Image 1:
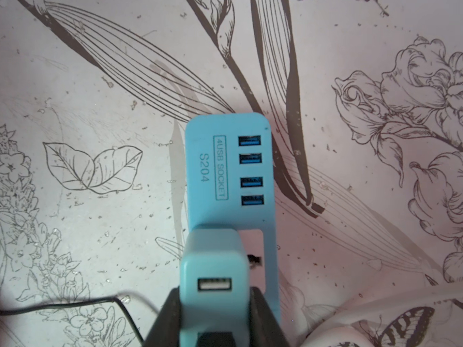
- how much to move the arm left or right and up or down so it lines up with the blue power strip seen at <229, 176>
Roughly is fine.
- Just 7 mm right and 28 mm up.
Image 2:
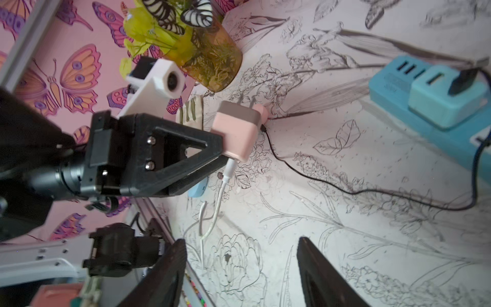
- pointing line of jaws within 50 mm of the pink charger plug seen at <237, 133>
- yes
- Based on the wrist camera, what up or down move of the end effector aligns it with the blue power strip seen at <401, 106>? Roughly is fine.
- A correction of 42 mm up.
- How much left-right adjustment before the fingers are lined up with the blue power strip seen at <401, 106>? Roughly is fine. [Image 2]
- Probably 179 mm right.
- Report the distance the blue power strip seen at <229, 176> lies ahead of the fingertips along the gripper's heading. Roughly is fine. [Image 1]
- Approx. 51 mm.
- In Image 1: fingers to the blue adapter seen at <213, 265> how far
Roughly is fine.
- 22 mm, roughly.
